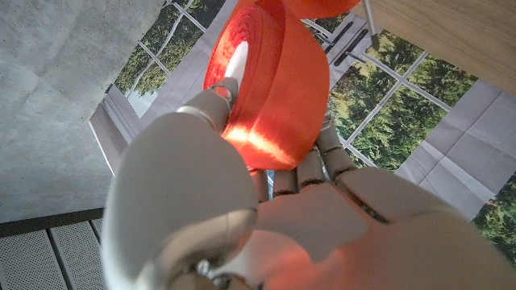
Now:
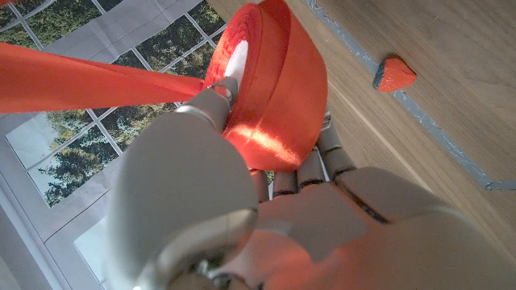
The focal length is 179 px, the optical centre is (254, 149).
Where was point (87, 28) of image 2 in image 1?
[196, 48]
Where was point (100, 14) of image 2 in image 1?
[203, 33]
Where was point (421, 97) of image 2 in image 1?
out of view
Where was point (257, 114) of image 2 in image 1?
moved
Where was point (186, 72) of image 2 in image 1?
hidden
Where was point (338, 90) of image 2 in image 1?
out of view
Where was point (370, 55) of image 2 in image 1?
out of view
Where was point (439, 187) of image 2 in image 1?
out of view
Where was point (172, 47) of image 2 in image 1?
hidden
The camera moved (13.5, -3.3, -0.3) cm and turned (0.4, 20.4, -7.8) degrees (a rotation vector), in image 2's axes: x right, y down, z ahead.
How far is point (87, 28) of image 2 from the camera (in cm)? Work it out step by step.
Match in image 1: (196, 48)
Lens distortion: small, but non-square pixels can throw off triangulation
Depth by eye ~ 55.4 cm
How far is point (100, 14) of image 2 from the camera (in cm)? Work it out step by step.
Match in image 1: (203, 33)
Lens distortion: small, but non-square pixels can throw off triangulation
Depth by eye ~ 56.6 cm
